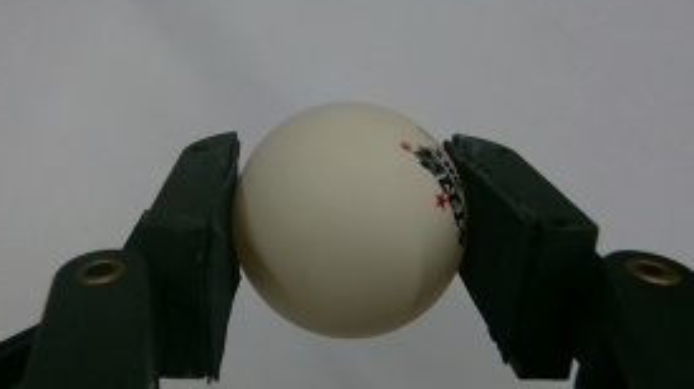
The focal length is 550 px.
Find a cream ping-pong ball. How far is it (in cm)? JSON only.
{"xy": [347, 221], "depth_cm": 7.5}
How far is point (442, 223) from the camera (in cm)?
7.9
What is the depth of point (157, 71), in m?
0.231
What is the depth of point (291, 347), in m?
0.184
